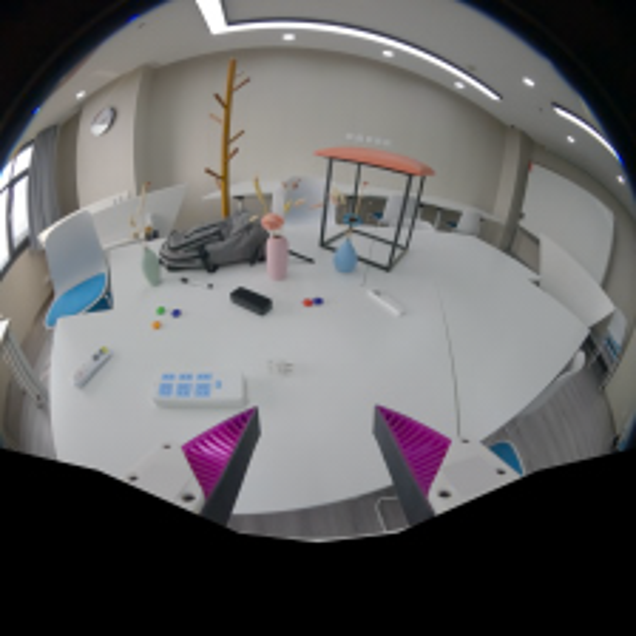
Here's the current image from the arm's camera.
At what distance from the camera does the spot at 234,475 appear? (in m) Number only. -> 0.092
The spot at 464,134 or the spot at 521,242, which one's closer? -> spot at 464,134
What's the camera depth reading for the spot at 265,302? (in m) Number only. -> 0.718
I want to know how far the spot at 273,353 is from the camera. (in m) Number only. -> 0.609
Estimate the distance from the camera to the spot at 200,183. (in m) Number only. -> 2.344
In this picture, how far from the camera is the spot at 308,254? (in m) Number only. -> 1.069
